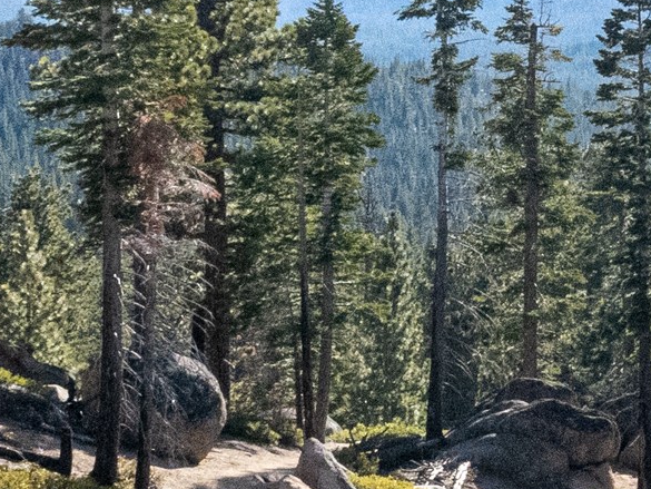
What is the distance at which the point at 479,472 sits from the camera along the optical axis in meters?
35.6

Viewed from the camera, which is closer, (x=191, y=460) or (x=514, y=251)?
(x=191, y=460)

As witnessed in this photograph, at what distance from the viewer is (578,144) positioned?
153 ft

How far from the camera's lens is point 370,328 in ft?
218

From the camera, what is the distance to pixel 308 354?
37391 mm

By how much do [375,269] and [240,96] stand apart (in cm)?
1837

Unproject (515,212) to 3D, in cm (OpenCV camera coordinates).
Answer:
(760, -124, 4386)

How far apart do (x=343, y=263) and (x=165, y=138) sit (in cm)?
1457

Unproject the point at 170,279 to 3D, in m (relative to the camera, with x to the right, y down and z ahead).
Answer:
(-3.80, 0.85, 25.80)

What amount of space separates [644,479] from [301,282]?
41.7ft

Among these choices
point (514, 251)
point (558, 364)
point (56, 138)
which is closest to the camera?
point (56, 138)

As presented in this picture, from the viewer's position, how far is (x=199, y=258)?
99.9 feet

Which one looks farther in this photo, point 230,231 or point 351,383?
point 351,383

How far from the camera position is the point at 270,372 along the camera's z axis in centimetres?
4331

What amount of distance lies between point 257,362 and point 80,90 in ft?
69.8

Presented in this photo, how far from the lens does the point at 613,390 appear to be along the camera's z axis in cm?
4622

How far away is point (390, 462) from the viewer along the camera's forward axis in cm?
3727

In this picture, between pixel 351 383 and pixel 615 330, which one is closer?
pixel 615 330

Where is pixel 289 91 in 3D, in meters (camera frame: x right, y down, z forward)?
(-1.24, -5.06, 36.05)

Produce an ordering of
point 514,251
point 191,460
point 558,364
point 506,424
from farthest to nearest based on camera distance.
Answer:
point 558,364
point 514,251
point 506,424
point 191,460

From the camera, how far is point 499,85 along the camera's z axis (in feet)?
132

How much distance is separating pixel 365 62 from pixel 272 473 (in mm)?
16854

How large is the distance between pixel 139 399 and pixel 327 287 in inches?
531
